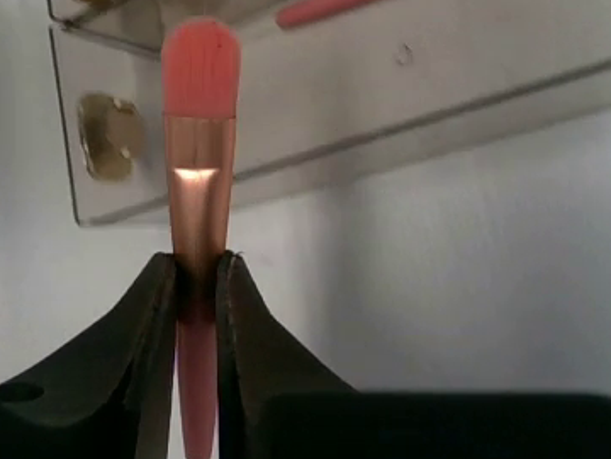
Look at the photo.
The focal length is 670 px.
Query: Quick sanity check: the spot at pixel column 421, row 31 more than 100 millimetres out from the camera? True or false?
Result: True.
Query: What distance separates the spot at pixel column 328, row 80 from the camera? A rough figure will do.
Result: About 261 millimetres.
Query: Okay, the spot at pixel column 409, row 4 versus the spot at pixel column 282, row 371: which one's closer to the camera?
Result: The spot at pixel column 282, row 371.
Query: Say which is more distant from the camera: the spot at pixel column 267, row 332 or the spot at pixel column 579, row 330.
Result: The spot at pixel column 579, row 330.
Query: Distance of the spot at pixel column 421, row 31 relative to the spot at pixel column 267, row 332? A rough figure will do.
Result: About 175 millimetres.
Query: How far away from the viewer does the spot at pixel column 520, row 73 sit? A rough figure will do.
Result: About 228 millimetres.
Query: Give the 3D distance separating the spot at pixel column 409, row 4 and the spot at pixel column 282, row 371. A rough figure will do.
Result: About 194 millimetres.
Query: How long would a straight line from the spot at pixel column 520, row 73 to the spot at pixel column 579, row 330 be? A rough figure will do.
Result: About 85 millimetres.
